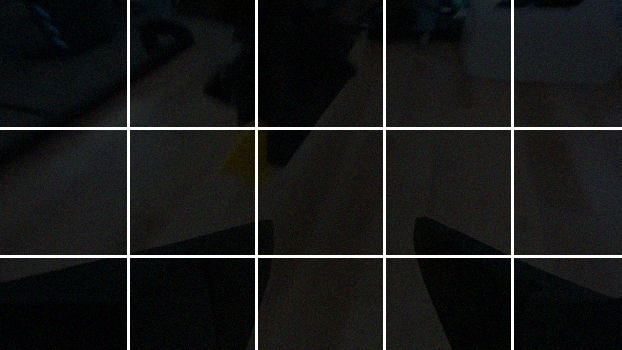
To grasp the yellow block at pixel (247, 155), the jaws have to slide left.
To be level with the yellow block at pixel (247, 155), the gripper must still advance 4 inches.
